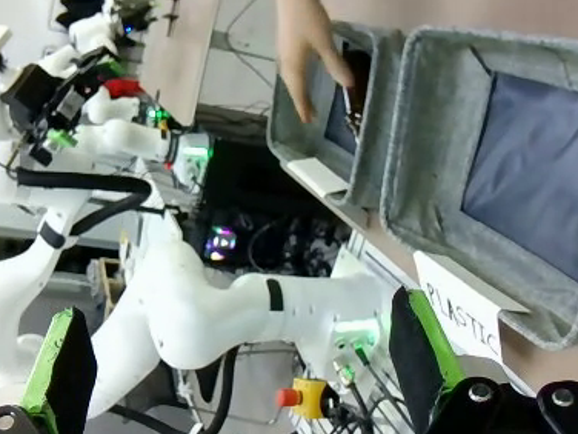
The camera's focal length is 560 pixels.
In this image, the depth of the spot at pixel (318, 257) is roughly 260.5 centimetres.
The spot at pixel (349, 119) is at a depth of 79.7 centimetres.
Between the spot at pixel (42, 82) and the spot at pixel (232, 223), the lens is nearest to the spot at pixel (42, 82).
Between the spot at pixel (298, 310) and the spot at pixel (360, 33), the one lying at greater depth is the spot at pixel (298, 310).
